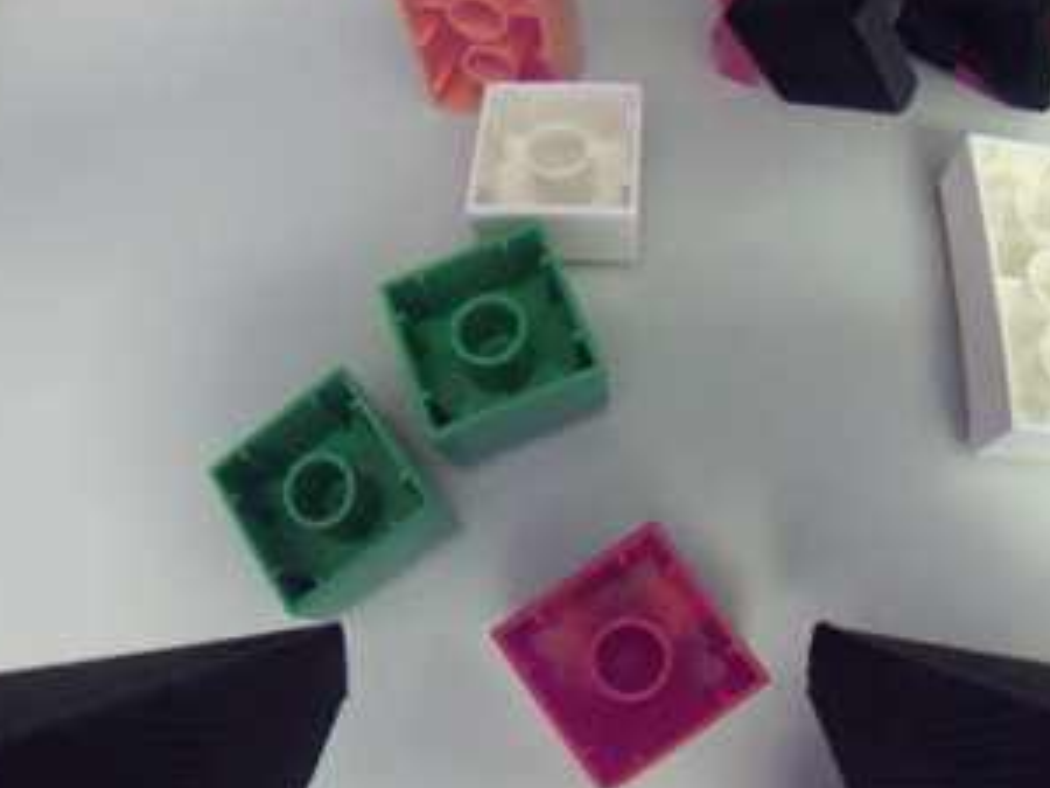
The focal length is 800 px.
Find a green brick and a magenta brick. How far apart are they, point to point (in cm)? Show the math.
Green brick: at (376, 502), depth: about 13.8 cm
Magenta brick: at (624, 649), depth: about 12.3 cm
Difference across the image: about 4.9 cm
Depth difference = 13.8 - 12.3 = 1.5 cm
Distance = sqrt(difference across the image^2 + depth difference^2) = sqrt(4.9^2 + 1.5^2) = 5.1 cm
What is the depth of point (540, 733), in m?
0.137
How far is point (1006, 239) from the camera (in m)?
0.141
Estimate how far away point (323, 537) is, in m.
0.137
